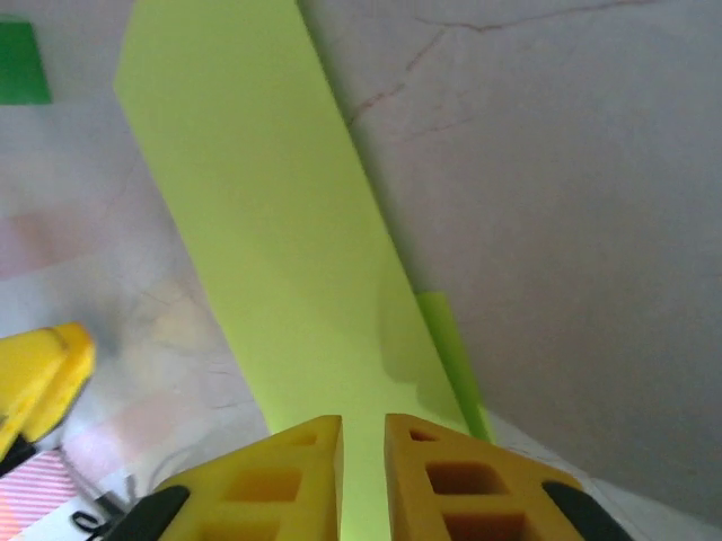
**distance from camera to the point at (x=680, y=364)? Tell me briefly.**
Maybe 6.7 centimeters.

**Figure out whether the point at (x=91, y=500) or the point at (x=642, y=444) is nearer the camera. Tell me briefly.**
That's the point at (x=642, y=444).

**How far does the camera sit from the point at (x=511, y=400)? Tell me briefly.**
Roughly 9.0 centimeters from the viewpoint.

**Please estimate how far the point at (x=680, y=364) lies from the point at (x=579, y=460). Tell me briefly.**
I'd say 2.9 centimeters.

